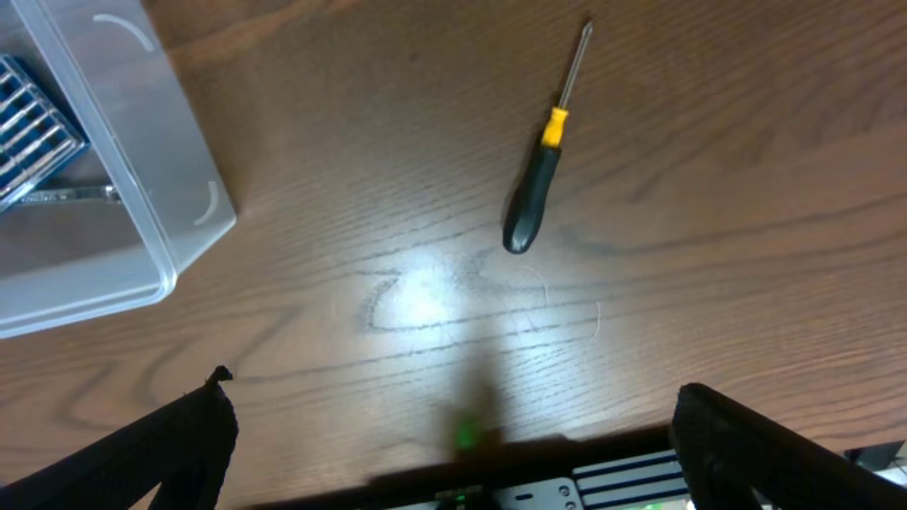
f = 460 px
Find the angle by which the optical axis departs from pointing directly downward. around 24°
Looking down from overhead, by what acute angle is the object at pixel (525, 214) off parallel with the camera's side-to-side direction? around 75°
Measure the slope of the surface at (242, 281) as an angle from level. around 0°
